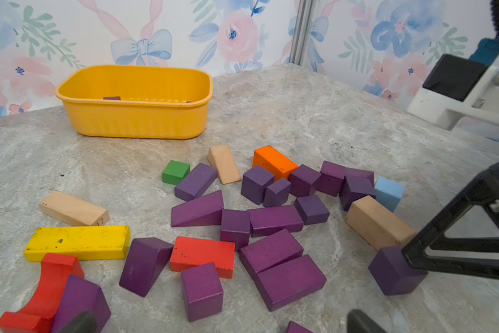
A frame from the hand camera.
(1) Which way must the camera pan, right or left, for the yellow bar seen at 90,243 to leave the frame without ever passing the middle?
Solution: Right.
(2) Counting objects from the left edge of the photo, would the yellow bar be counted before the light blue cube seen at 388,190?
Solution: Yes.
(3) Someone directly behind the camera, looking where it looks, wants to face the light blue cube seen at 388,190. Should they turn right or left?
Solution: Right.
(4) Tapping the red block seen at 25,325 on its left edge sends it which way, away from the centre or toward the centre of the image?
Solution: Toward the centre.
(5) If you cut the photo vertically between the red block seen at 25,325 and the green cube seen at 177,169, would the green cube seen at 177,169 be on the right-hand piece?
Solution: Yes.
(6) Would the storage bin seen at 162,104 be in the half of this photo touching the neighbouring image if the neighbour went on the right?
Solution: No.
